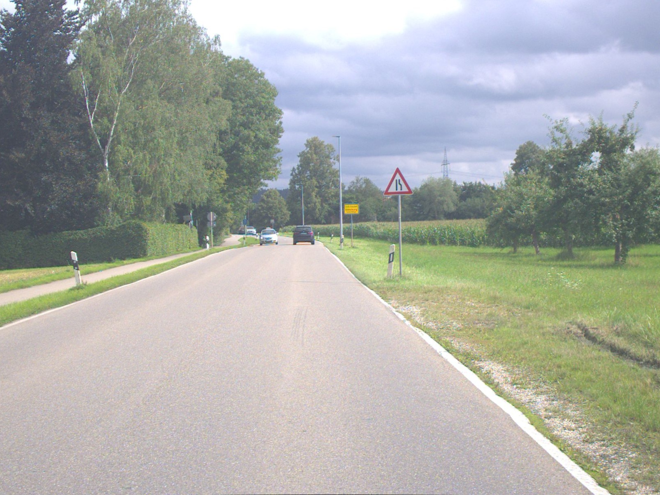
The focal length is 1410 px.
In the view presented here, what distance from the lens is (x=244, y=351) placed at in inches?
658

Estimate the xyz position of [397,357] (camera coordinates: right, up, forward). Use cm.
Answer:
(77, -124, 1602)

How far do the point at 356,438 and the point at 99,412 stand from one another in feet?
8.27

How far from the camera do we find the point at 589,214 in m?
60.8

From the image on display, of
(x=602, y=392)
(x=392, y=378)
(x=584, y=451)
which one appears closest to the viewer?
(x=584, y=451)

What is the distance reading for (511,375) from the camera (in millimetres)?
14640

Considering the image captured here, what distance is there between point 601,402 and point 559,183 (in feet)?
193

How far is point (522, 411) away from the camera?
457 inches

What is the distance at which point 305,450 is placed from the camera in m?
9.53

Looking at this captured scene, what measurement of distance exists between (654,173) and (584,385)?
47.9 m

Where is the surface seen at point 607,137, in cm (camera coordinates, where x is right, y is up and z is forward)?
(1193, 471, 6077)

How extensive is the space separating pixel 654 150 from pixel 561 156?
13.0ft

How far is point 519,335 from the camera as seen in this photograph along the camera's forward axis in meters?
19.7

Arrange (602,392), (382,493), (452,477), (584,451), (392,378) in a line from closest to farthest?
(382,493) → (452,477) → (584,451) → (602,392) → (392,378)

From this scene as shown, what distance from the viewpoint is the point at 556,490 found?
8.15m

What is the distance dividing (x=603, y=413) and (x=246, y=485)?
4250 mm

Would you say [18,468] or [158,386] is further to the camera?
[158,386]

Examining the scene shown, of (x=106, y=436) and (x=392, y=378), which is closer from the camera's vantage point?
(x=106, y=436)

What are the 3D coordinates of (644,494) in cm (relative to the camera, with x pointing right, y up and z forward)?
(182, -142, 820)

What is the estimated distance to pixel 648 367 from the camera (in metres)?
15.1

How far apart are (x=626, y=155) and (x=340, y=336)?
148 ft

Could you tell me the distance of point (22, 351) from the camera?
682 inches

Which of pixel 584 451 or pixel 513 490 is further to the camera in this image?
pixel 584 451
